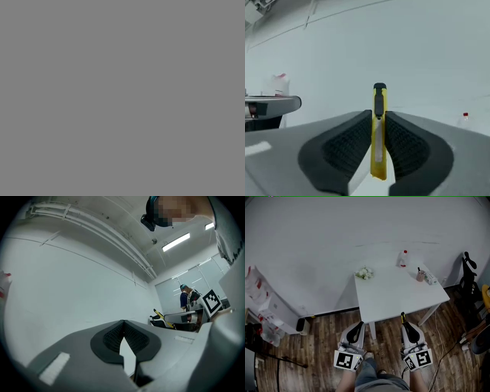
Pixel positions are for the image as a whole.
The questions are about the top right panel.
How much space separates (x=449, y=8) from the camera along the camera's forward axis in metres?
0.66

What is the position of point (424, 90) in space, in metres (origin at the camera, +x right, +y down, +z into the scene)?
(0.397, -0.035, 0.778)

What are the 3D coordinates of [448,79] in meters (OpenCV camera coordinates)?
(0.569, -0.094, 0.709)

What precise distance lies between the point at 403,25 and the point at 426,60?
380mm

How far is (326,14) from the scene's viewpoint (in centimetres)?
117.8

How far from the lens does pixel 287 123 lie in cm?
130.0

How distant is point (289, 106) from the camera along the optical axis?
0.620 feet

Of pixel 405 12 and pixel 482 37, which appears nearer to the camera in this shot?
pixel 482 37

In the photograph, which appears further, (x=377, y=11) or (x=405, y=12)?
(x=377, y=11)

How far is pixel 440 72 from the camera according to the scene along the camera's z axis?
0.73 m

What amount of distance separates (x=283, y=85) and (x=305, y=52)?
47.5 centimetres

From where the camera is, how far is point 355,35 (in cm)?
100.5

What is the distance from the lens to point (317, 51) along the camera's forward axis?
1180mm

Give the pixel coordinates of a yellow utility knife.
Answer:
(379, 131)

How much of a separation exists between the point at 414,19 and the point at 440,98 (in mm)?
691

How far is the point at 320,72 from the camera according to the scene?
3.721 ft

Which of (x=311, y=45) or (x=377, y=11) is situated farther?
(x=311, y=45)

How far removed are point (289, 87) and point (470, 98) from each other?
1772 millimetres
